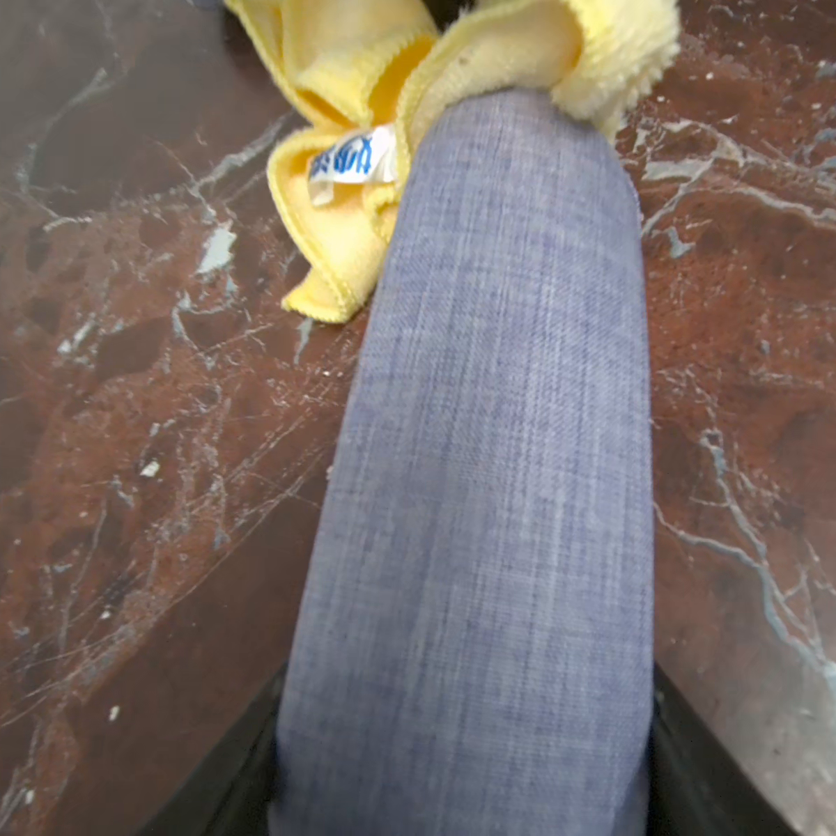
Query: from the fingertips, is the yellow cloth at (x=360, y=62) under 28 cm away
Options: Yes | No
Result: Yes
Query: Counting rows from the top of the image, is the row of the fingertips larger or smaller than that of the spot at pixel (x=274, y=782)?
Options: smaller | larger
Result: smaller
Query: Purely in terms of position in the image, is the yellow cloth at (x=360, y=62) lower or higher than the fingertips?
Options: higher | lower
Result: higher
